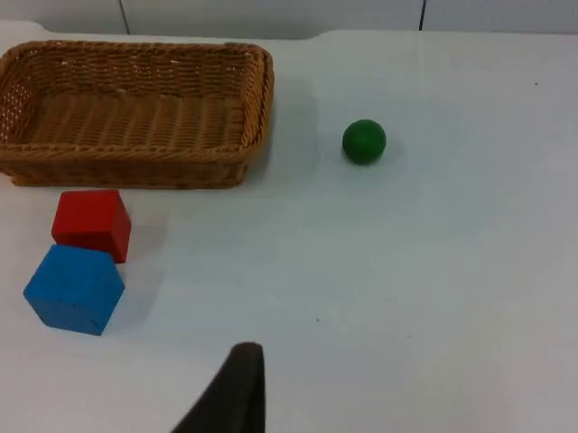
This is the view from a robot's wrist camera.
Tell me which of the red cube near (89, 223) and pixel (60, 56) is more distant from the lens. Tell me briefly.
I'd go with pixel (60, 56).

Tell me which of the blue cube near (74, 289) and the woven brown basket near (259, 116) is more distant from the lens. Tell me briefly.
I'd go with the woven brown basket.

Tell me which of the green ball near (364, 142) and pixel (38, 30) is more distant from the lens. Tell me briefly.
I'd go with pixel (38, 30).

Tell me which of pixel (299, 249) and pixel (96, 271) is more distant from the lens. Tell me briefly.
I'd go with pixel (299, 249).

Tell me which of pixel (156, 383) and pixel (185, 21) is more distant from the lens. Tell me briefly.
I'd go with pixel (185, 21).

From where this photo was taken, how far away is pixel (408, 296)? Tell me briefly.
46.3 cm from the camera.

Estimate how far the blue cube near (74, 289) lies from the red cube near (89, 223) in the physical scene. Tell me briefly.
The distance is about 6.7 cm.

